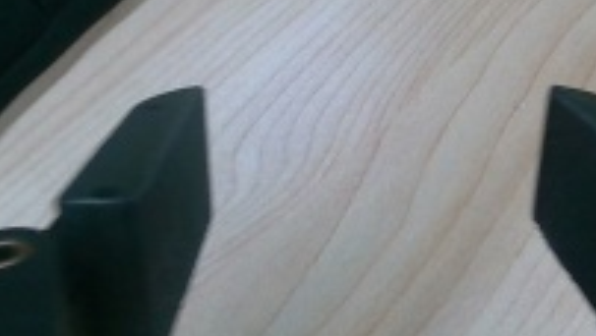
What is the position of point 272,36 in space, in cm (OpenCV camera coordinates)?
(-0.8, -4.5, 21.8)

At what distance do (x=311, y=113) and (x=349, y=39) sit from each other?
32mm

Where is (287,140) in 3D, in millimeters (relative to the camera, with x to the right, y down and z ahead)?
(-3, -9, 202)

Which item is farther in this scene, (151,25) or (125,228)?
(151,25)

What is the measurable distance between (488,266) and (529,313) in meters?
0.017

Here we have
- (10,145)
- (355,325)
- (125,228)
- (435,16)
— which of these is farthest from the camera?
(435,16)

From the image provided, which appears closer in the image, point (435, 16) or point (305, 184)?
point (305, 184)

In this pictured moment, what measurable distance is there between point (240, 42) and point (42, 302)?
159 mm

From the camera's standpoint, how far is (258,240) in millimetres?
189

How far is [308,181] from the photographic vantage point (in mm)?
196

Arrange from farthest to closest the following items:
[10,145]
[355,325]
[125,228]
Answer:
[10,145] > [355,325] > [125,228]

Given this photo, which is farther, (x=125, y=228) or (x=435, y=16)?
(x=435, y=16)

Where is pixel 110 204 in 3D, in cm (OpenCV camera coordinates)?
(-2.2, 0.4, 7.7)

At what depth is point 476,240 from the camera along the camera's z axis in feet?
0.619

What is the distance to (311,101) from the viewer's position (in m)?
0.207

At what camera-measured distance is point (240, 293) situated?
183 millimetres

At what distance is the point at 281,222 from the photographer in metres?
0.191

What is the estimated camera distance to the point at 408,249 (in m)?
0.187

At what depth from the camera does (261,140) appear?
0.662 feet

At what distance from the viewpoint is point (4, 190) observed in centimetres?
19.5

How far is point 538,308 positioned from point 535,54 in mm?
88

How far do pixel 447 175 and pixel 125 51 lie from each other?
0.370 feet

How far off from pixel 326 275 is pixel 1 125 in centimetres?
11.1
